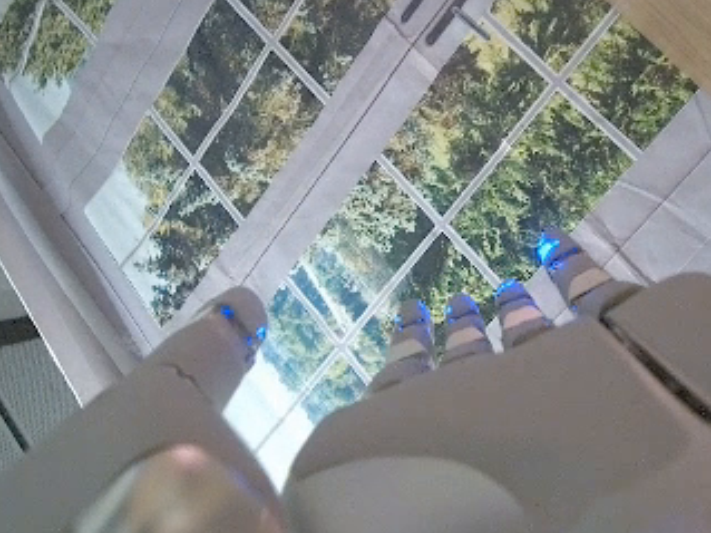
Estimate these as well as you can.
Question: Let me know the depth of the surface at 442,230. In metres, please. Return JSON.
Answer: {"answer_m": 0.582}

Question: Let me know the depth of the surface at 36,117. In metres, please. Return JSON.
Answer: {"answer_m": 0.912}

Question: Let me know the depth of the surface at 400,288. In metres, please. Return JSON.
Answer: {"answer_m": 0.611}

Question: Let me know the depth of the surface at 30,212. In metres, please. Return JSON.
Answer: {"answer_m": 0.914}

